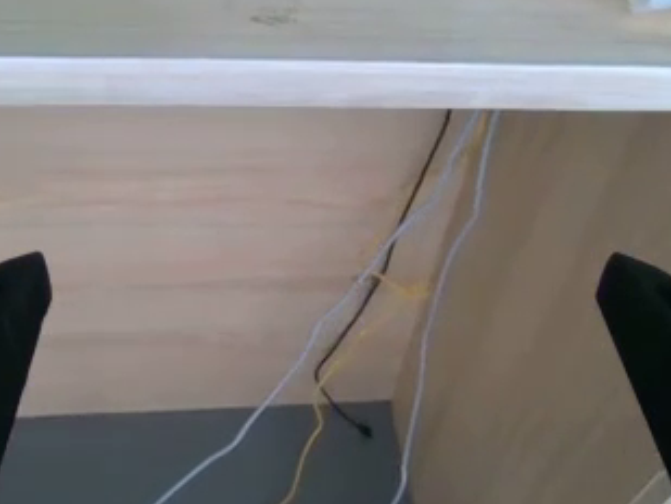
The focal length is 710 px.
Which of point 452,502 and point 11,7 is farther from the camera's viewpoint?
point 452,502

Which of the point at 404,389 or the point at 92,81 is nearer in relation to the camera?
the point at 92,81

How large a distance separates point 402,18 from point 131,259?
0.74 metres

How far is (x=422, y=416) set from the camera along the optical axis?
1076mm

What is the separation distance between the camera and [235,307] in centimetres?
103.8

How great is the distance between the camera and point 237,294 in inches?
40.19

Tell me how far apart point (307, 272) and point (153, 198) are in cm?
24.6

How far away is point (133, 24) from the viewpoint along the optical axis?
246 millimetres

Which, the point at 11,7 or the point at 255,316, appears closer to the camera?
the point at 11,7

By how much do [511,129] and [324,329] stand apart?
0.44 metres

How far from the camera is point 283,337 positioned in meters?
1.10

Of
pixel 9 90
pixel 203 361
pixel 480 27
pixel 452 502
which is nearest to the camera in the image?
pixel 9 90

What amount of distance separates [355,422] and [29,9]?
1.04 m

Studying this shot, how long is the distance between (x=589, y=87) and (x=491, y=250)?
583 millimetres

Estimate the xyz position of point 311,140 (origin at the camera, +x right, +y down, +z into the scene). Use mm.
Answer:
(-32, -130, 859)

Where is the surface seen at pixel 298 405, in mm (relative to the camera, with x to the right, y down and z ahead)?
(-67, 267, 1212)

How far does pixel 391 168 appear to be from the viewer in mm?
905

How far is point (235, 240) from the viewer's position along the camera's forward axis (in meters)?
0.95

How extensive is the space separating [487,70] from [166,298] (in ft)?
2.68

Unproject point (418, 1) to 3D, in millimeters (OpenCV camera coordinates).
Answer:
(31, -97, 290)

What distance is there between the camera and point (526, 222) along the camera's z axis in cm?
76.6

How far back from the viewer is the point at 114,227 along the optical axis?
0.90 m

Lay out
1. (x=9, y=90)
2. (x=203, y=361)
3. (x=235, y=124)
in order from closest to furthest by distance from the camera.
(x=9, y=90) → (x=235, y=124) → (x=203, y=361)
